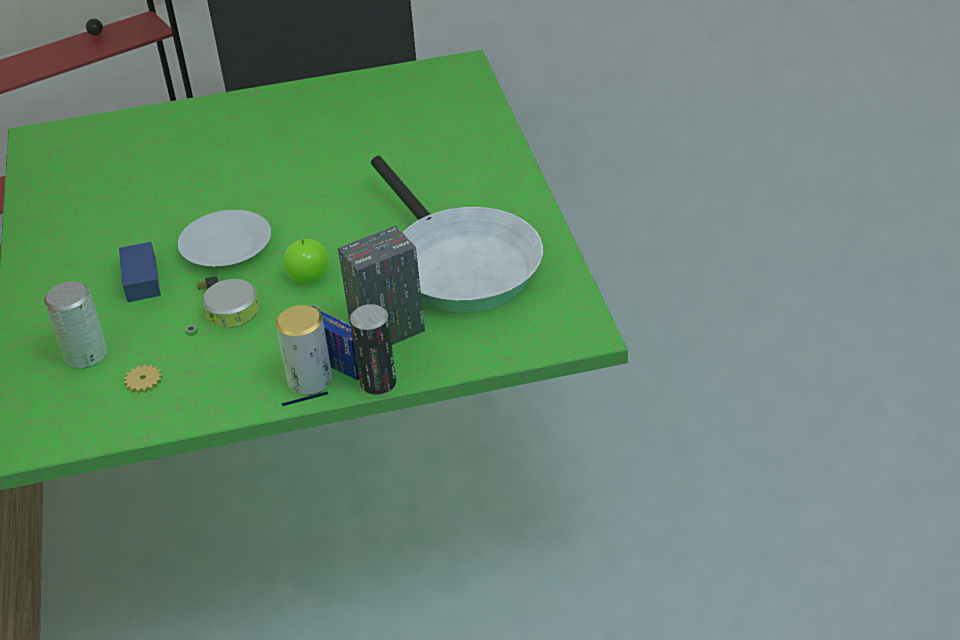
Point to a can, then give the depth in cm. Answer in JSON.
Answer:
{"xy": [373, 349], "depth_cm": 189.6}

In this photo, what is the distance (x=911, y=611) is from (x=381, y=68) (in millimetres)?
1417

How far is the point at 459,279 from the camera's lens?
7.038 ft

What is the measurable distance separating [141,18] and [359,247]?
71.86 inches

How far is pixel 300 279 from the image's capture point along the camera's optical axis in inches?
84.13

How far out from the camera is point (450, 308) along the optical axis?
2.079 m

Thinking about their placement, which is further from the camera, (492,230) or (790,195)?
(790,195)

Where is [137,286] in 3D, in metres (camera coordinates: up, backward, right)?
(0.053, -2.138, -0.542)

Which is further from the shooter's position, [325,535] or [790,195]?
[790,195]

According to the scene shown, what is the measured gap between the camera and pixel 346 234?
2260 mm

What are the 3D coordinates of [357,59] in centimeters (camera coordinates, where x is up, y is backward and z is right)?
(56.8, -294.5, -26.7)

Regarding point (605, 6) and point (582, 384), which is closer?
point (582, 384)

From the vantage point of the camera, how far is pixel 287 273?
2.149m

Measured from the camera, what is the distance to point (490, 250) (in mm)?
2198

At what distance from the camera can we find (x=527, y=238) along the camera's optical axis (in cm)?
217.5

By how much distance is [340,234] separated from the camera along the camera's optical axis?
7.416ft

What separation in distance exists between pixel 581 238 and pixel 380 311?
4.576 ft

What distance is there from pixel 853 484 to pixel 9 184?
1666 millimetres
